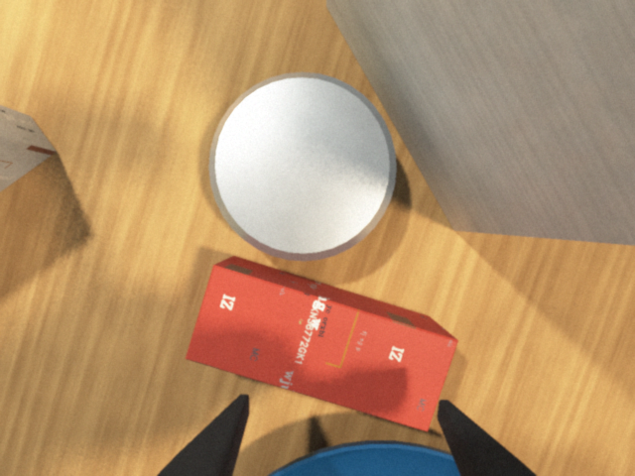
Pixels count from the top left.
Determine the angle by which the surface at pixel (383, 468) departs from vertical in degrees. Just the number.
70
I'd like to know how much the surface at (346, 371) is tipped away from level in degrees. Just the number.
0
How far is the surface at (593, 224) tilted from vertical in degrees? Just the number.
0
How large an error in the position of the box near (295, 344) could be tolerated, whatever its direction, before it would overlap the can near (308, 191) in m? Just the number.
0.01
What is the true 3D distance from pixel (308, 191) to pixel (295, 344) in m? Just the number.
0.07
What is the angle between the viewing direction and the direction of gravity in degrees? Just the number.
3
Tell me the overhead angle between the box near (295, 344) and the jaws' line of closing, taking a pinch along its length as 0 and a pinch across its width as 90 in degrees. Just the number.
16
